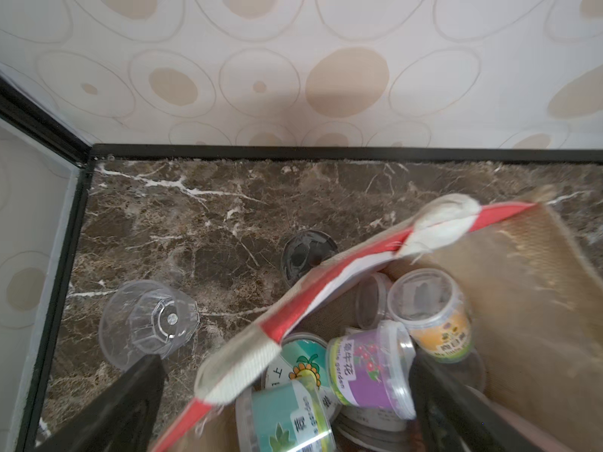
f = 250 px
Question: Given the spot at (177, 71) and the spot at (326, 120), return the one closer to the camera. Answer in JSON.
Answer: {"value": "spot at (177, 71)"}

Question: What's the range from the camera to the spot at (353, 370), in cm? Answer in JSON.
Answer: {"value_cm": 22}

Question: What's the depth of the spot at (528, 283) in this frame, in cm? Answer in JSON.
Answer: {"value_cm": 17}

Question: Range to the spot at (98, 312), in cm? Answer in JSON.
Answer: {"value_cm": 33}

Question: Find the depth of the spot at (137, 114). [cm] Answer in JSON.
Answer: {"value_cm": 36}

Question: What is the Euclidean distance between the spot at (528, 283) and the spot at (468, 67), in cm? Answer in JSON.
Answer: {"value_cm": 26}

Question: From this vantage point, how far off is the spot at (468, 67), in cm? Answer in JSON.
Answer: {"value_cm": 31}

